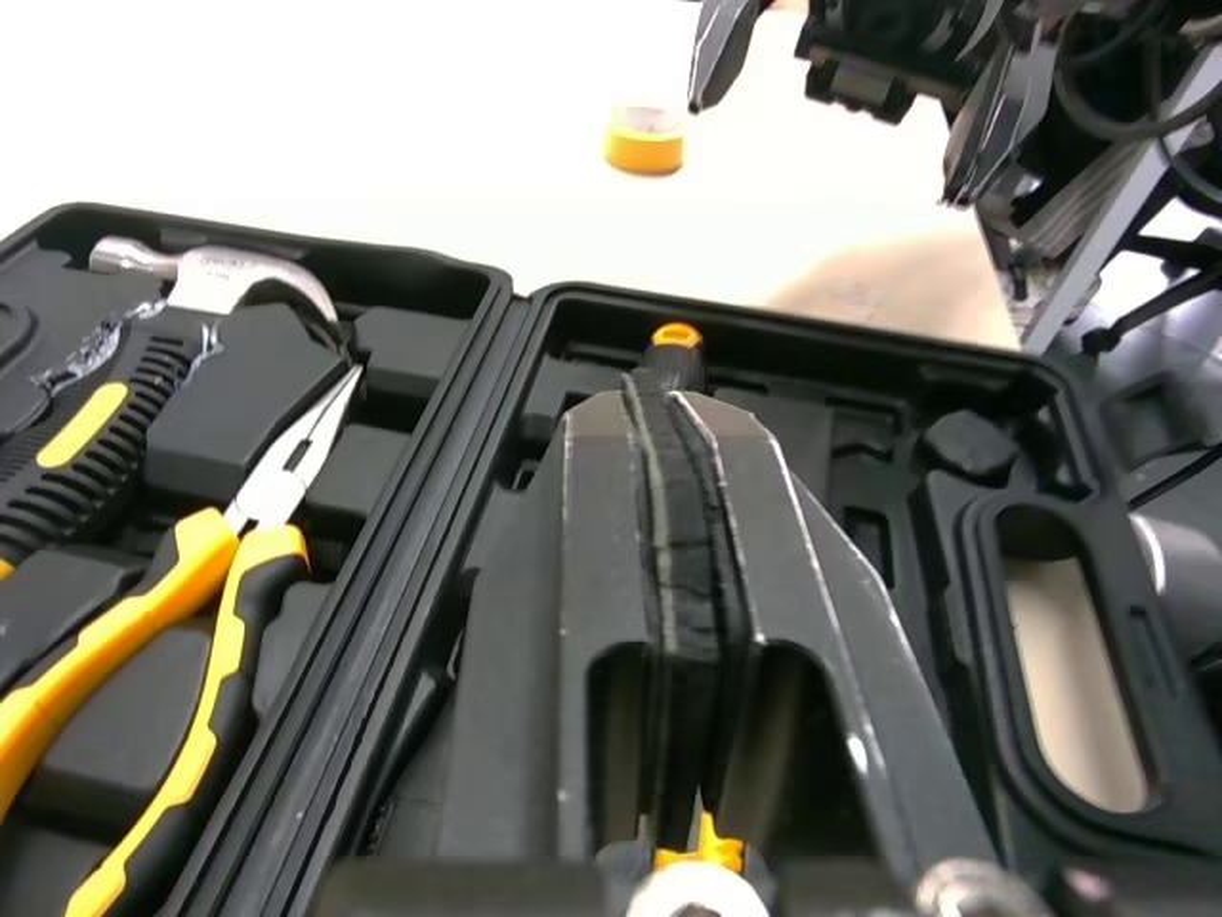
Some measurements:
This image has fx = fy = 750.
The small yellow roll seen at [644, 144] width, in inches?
1.8in
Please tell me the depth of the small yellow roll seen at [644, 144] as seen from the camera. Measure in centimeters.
43.2cm
